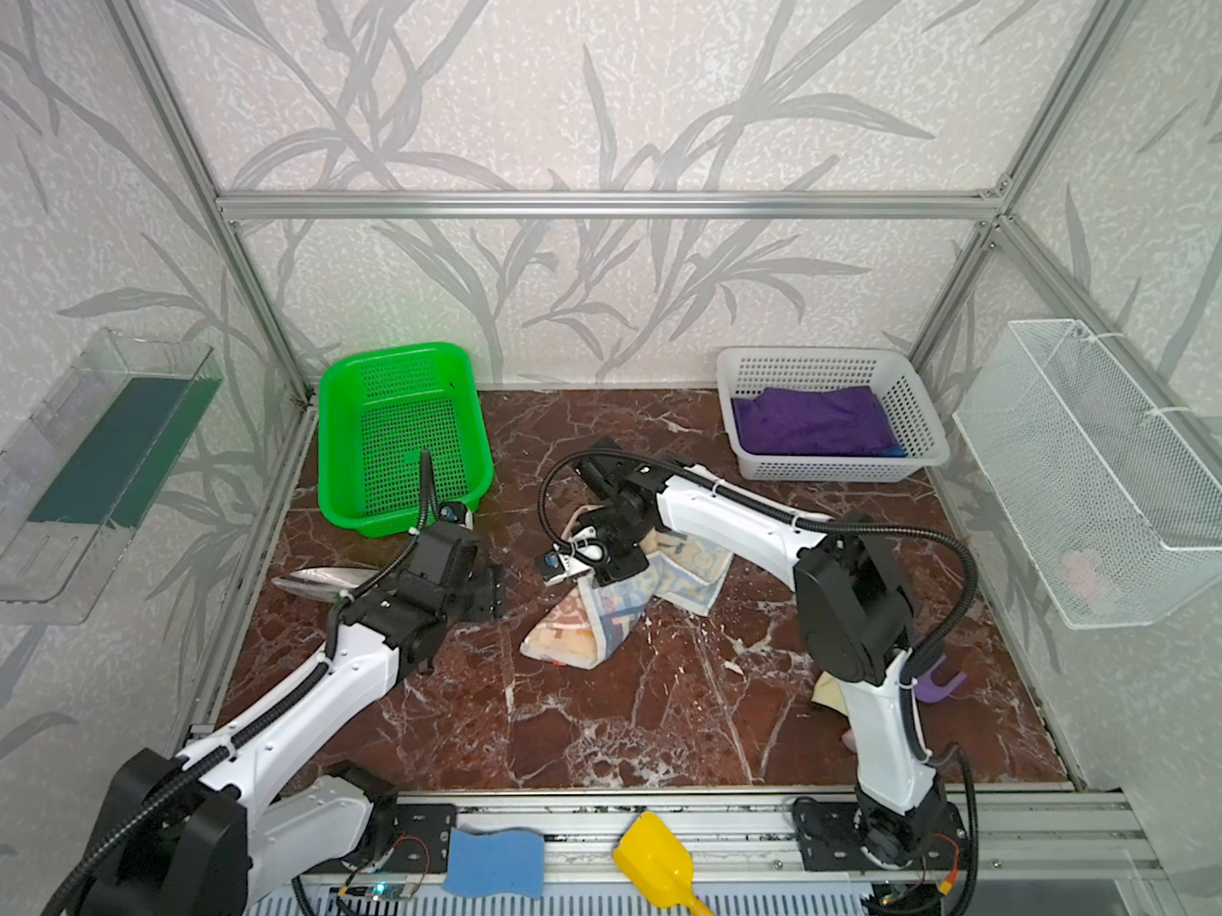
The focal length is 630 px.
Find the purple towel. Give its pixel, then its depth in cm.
(845, 419), 115.2 cm
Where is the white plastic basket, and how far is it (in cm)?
(888, 371), 117.1 cm
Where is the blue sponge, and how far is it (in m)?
(482, 859), 0.713 m
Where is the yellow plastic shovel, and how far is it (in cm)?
(653, 859), 72.9 cm
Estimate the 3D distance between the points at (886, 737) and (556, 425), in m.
0.75
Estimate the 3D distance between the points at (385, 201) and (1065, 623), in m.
1.07
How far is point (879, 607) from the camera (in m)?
0.56
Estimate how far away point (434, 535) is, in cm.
65.6
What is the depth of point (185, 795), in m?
0.44
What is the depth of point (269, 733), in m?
0.47
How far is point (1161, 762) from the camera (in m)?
0.74
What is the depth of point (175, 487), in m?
0.91
